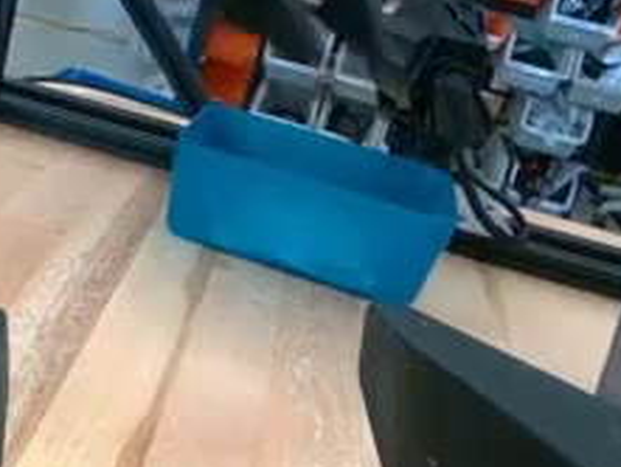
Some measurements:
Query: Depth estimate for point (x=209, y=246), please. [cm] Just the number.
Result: 61
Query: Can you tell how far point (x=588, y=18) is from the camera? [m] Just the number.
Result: 2.21
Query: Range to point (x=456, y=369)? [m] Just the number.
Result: 0.09
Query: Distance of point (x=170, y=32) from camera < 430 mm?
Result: no
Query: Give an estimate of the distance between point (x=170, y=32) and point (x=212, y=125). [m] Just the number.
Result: 0.09
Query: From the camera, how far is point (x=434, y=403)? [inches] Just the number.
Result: 4
